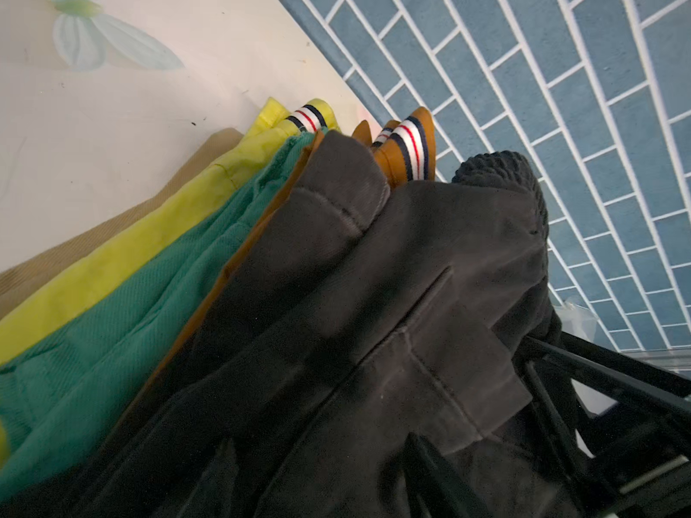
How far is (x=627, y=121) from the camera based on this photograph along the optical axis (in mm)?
417

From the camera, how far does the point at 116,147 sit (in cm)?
19.6

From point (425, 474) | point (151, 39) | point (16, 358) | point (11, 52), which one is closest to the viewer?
point (425, 474)

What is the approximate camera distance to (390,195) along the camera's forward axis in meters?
0.13

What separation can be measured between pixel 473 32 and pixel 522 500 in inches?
17.28

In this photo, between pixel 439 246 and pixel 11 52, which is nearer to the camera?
pixel 439 246

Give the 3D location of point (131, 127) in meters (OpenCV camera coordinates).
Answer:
(-0.159, -0.091, 0.207)

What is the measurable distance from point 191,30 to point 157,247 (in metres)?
0.23

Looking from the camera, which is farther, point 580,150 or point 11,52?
point 580,150

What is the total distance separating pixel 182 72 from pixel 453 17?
0.32 m

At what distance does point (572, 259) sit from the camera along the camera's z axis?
1.962 feet

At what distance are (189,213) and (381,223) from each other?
4.67 inches

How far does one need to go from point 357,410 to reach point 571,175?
529 mm

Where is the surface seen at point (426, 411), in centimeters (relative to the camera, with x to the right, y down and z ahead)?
(3.3, 5.9, 12.0)

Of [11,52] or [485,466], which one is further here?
[11,52]

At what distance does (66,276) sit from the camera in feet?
0.42

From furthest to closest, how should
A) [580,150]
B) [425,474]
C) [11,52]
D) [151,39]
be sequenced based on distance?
[580,150]
[151,39]
[11,52]
[425,474]

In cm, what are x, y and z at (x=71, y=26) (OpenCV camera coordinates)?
(-19.6, -15.6, 19.9)

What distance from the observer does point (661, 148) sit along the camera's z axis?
1.413ft

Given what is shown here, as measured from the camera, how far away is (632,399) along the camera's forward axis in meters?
0.15

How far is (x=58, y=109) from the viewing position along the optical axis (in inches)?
7.02

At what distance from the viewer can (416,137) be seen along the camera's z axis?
0.17 metres

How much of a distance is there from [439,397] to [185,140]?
25.0cm
